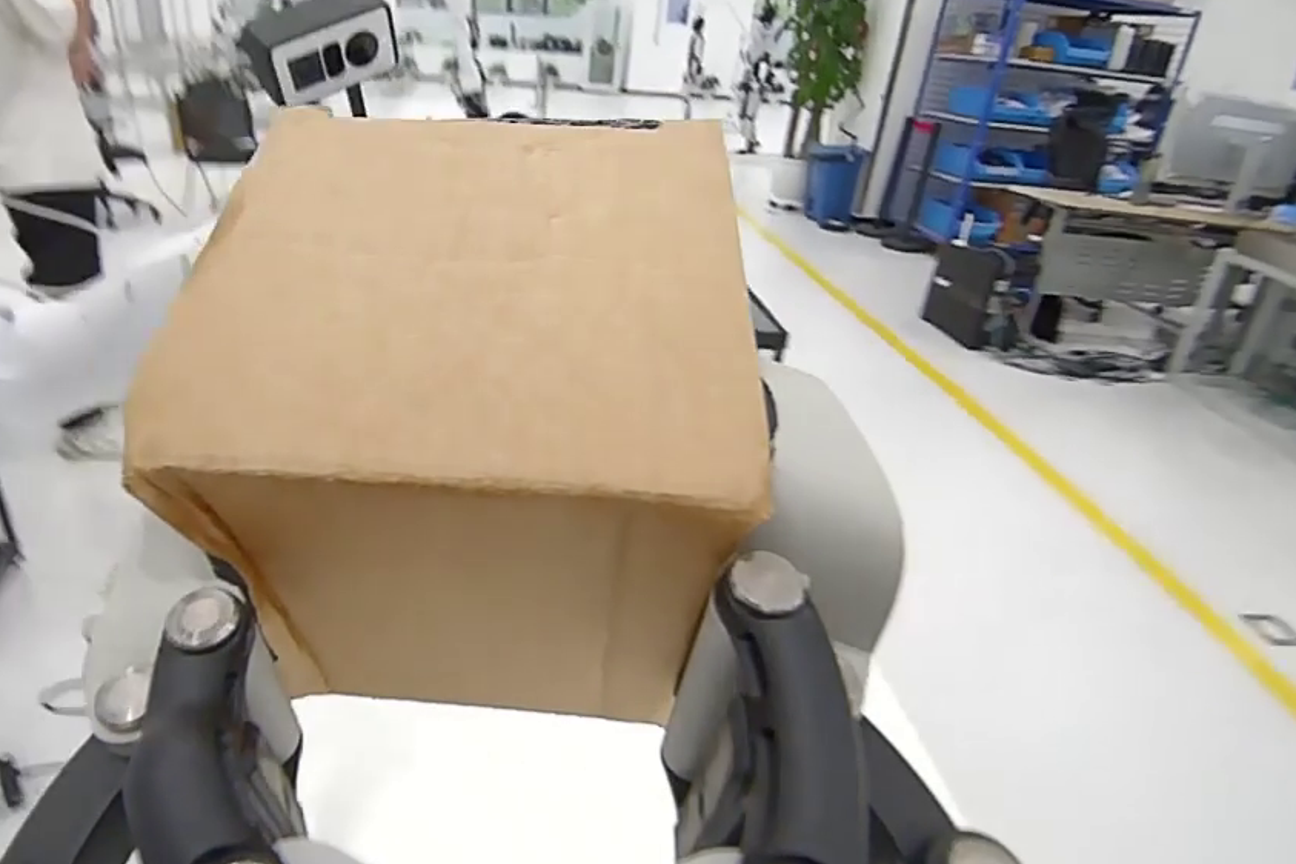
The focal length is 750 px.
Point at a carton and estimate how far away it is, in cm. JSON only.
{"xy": [454, 360], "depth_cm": 9.3}
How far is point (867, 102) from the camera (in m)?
4.91
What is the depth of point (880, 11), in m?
4.75
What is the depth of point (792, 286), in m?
4.23
